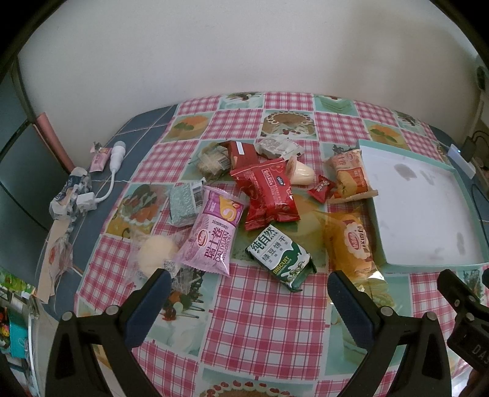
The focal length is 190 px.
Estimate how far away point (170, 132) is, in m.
0.429
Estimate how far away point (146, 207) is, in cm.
29.3
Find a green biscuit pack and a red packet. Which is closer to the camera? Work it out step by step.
Green biscuit pack: at (286, 259), depth ≈ 19.0 cm
Red packet: at (323, 188), depth ≈ 24.9 cm
Compare the depths: 19.0 < 24.9
Answer: green biscuit pack
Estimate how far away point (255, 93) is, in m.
0.436
